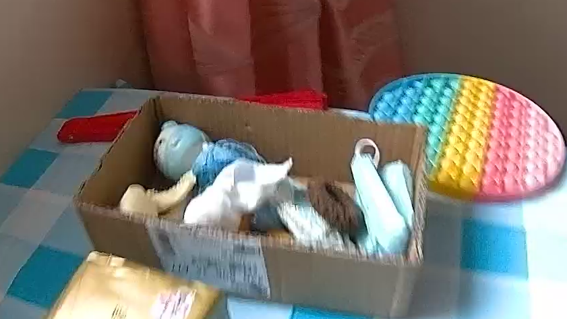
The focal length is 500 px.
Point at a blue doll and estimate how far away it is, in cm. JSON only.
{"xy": [185, 152], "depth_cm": 37.0}
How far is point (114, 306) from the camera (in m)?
0.250
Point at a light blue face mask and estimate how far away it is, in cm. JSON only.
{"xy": [388, 193], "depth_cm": 32.2}
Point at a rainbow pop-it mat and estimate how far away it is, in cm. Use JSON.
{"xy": [482, 139], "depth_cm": 45.8}
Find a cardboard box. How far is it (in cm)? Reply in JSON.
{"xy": [286, 277], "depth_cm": 30.4}
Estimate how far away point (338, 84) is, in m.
0.806
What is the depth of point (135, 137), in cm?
36.6
